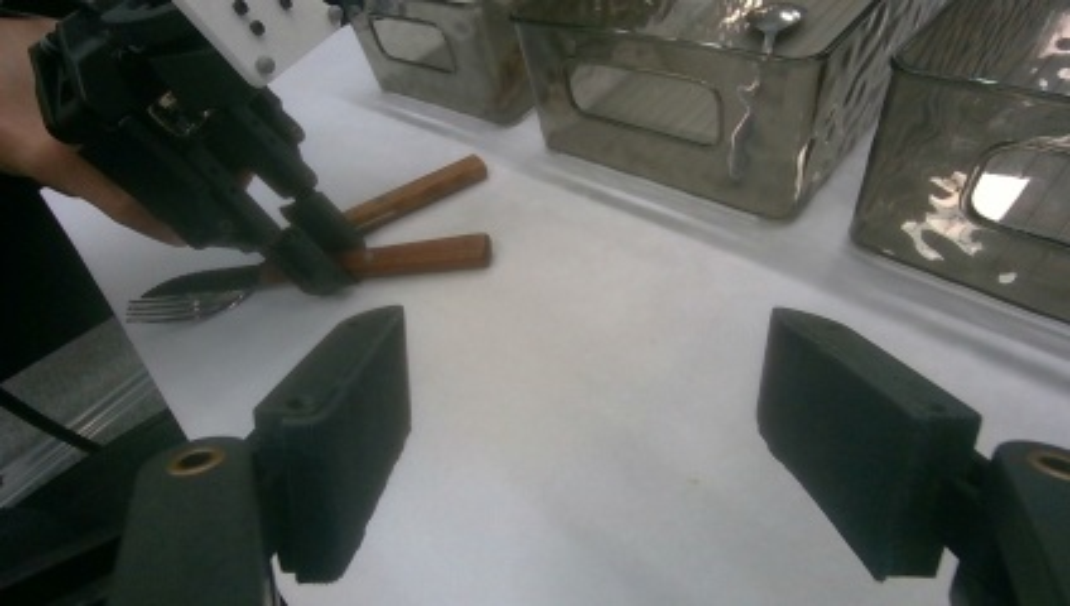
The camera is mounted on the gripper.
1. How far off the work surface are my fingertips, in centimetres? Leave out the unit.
9.1
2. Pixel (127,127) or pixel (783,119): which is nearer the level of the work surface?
pixel (783,119)
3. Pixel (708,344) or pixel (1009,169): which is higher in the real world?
pixel (1009,169)
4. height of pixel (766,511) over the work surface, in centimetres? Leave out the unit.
0.0
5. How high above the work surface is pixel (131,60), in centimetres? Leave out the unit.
12.7
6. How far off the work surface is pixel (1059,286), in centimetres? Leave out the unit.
1.8
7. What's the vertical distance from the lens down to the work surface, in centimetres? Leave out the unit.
18.0
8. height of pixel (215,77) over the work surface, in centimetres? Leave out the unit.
11.7
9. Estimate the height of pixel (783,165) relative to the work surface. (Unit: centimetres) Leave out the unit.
3.2
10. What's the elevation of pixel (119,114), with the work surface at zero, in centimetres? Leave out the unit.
11.5
